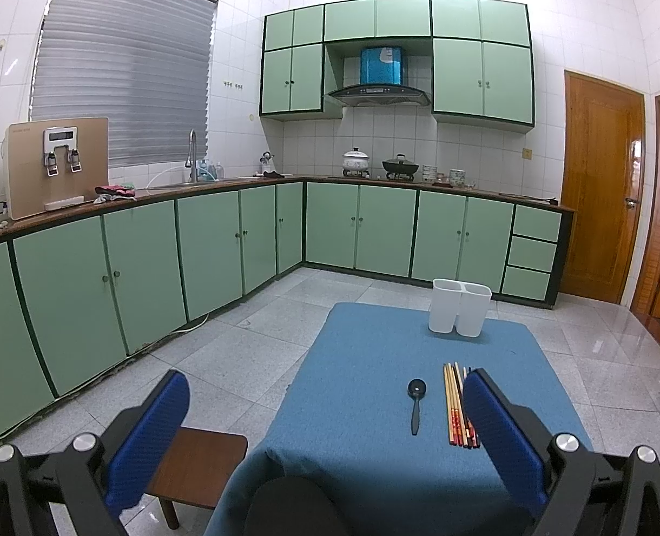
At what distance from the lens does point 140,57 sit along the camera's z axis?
1545 millimetres

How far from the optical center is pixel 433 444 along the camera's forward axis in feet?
1.496

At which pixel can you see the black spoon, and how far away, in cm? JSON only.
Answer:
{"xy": [416, 404], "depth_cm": 55.0}

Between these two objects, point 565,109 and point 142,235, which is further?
point 565,109

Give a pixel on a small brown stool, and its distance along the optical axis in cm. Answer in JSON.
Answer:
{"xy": [197, 465], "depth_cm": 65.7}

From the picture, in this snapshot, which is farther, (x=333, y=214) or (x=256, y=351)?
(x=333, y=214)

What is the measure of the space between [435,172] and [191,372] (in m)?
2.158

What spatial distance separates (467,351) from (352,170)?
225.2 centimetres

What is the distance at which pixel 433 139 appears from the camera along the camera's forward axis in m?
2.683

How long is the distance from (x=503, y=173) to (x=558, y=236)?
0.793 m

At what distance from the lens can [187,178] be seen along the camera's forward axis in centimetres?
216.5

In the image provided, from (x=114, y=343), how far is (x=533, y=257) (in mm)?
2656

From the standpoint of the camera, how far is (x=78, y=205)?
44.31 inches

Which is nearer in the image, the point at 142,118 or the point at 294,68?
the point at 142,118

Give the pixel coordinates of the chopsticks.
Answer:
(456, 408)

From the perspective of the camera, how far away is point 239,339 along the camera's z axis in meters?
1.713

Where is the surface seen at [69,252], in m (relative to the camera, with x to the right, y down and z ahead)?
(-1.016, -0.074, 1.005)

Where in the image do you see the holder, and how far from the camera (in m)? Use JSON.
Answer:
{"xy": [452, 306], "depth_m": 0.784}

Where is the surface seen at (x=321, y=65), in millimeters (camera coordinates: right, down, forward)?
(-66, -1718, 2445)

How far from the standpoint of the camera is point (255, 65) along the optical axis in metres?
2.581

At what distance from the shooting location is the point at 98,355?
3.841ft
